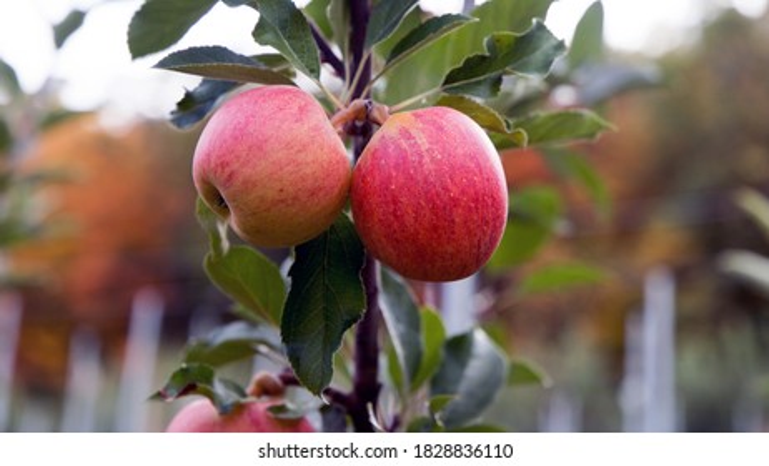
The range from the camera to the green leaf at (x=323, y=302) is 718 millimeters.
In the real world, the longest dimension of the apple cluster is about 140 millimeters.
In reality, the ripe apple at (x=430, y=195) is 76 millimeters wide.
